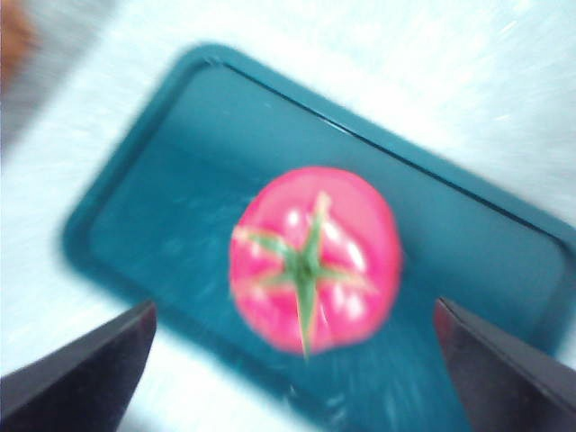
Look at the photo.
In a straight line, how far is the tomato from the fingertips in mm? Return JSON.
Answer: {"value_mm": 34}
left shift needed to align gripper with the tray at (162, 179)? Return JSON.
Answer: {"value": true}
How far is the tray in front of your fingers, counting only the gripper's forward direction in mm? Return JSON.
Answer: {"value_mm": 122}
